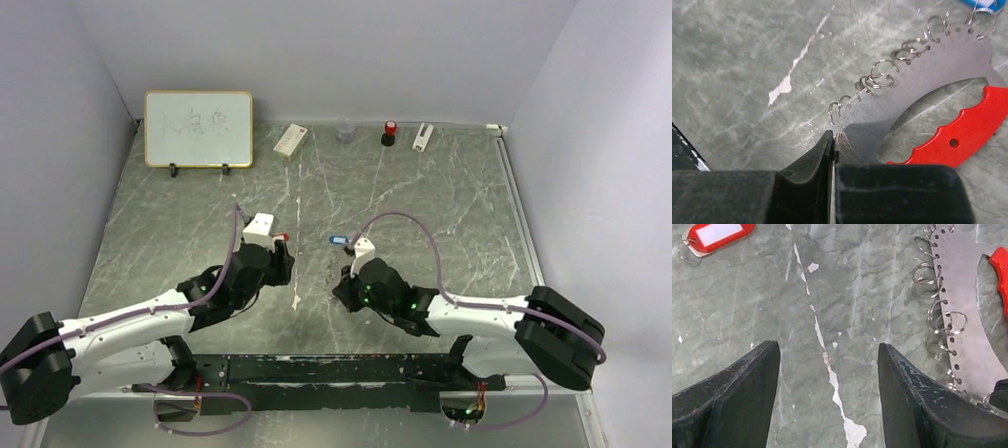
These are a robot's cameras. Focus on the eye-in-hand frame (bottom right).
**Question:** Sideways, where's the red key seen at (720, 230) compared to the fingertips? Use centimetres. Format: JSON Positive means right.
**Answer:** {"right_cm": -9}

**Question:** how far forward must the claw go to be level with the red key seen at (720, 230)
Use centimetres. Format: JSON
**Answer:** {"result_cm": 12}

